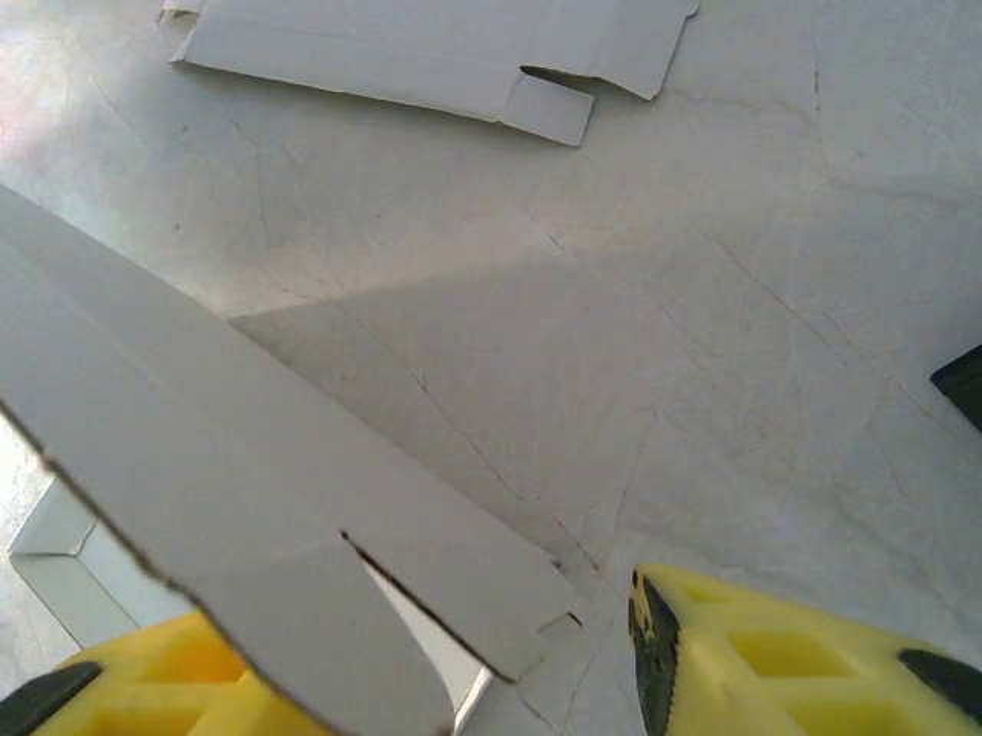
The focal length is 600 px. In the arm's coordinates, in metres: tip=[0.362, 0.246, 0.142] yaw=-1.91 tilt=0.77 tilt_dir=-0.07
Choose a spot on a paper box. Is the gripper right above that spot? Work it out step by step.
Paper box: pixel (465, 57)
Where the gripper would land: (583, 565)
Error right in the image ≈ -0.039 m
Error up in the image ≈ 0.212 m
Image right, in the arm's axes = (cos(yaw), sin(yaw)) = (cos(-1.91), sin(-1.91)) = (-0.333, -0.943)
Image up, in the arm's axes = (-sin(yaw), cos(yaw)) = (0.943, -0.333)
Move = error right × image right + error up × image up = -0.039 × (-0.333, -0.943) + 0.212 × (0.943, -0.333) = (0.213, -0.034) m
Target = tip + move = (0.362, 0.246) + (0.213, -0.034) = (0.575, 0.212) m
Length of the move = √(0.213² + (-0.034)²) = 0.216 m
Lined up (within 0.02 m)? 0.216 ≥ 0.02, so no
